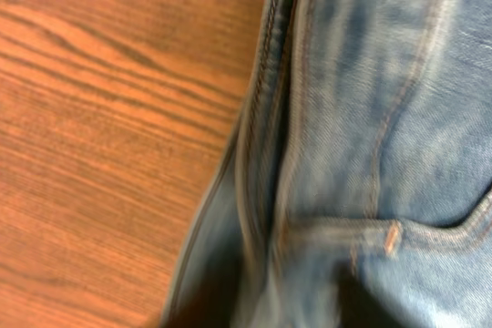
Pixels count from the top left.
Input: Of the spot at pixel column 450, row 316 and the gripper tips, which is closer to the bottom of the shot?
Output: The spot at pixel column 450, row 316
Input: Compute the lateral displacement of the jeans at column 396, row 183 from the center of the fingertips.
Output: Right by 57 mm
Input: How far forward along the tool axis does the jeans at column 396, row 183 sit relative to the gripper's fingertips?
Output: 66 mm
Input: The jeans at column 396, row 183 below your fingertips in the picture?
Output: No
